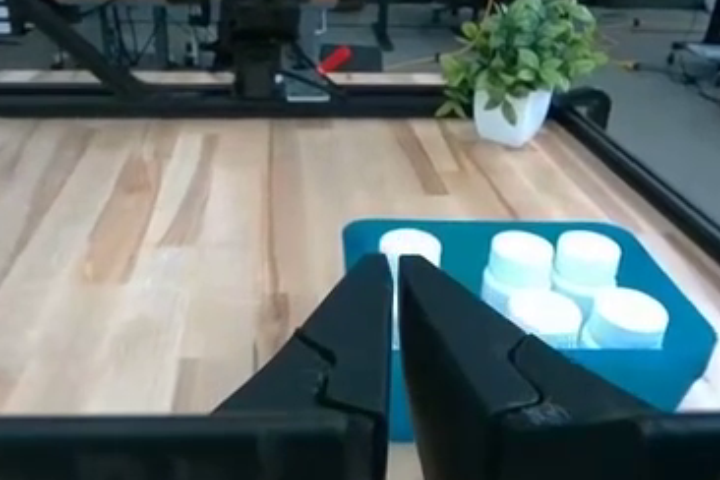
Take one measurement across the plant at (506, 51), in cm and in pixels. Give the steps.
Actual size ≈ 9.4 cm
Edge pixels: (485, 18), (532, 91)
Size in the image = √((532 - 485)² + (91 - 18)²) = 87 px
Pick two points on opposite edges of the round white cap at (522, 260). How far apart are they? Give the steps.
Actual size ≈ 3.6 cm
Edge pixels: (491, 256), (551, 264)
Size in the image = √((551 - 491)² + (264 - 256)²) = 61 px
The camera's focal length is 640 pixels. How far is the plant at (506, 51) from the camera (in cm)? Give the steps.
Distance from the camera = focal length · actual size / size in the image = 640 · 9.4 / 87 = 69.1 cm
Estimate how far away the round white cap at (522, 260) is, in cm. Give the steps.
Distance from the camera = focal length · actual size / size in the image = 640 · 3.6 / 61 = 37.8 cm
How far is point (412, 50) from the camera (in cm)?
361.6
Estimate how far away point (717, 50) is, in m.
3.869
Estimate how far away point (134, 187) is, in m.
0.590
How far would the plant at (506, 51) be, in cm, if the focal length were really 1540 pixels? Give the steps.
Distance from the camera = focal length · actual size / size in the image = 1540 · 9.4 / 87 = 166.4 cm
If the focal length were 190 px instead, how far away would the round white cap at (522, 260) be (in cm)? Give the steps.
Distance from the camera = focal length · actual size / size in the image = 190 · 3.6 / 61 = 11.2 cm
